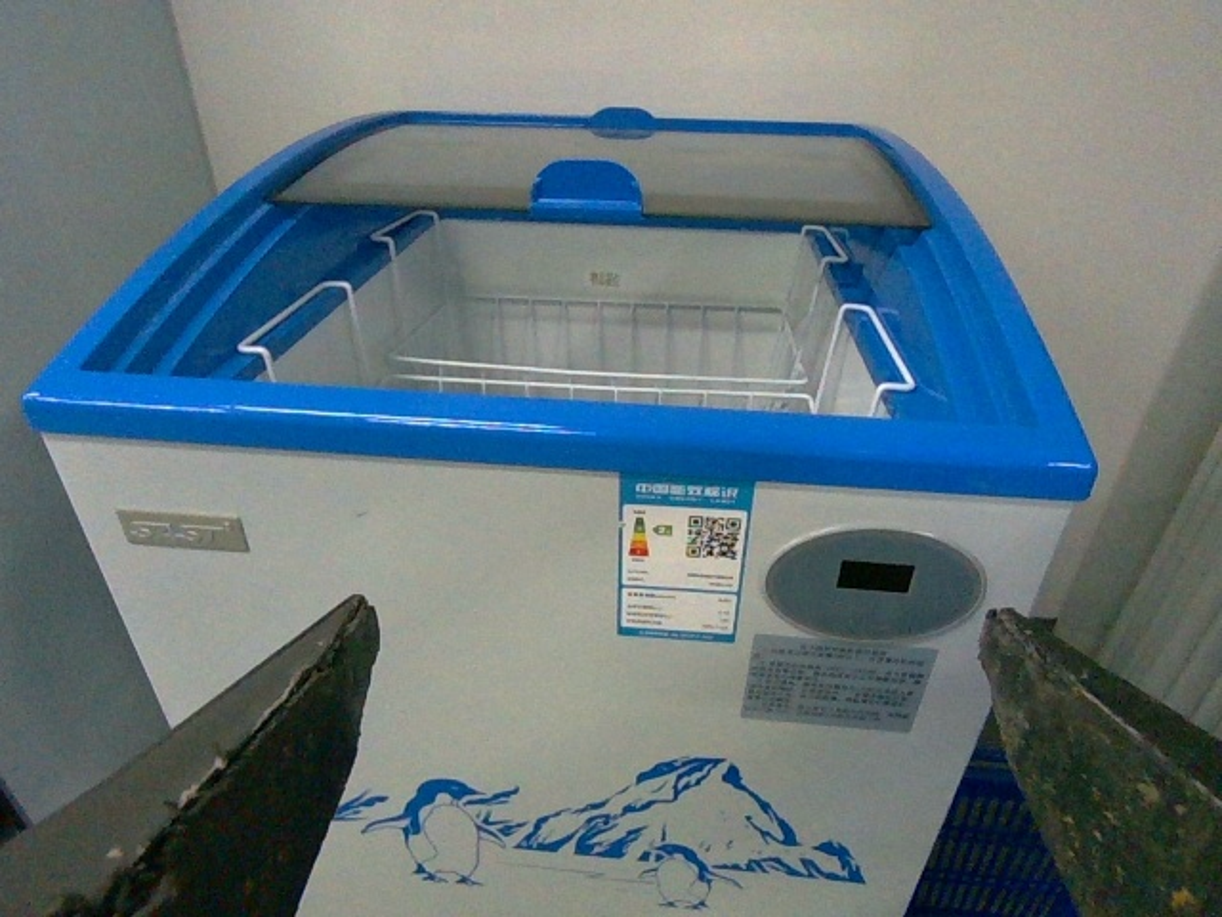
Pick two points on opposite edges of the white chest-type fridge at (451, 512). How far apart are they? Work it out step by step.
True size: about 51.3 cm
Edge pixels: (79, 512), (1068, 512)
Size in pixels = 1068 - 79 = 989 px
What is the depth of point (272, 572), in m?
0.422
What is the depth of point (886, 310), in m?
0.540
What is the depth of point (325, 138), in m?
0.675
